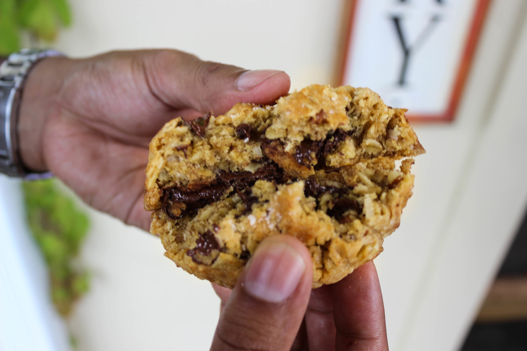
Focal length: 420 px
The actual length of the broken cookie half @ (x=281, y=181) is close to 8 centimeters.
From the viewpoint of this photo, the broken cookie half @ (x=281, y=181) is 12 centimeters away.
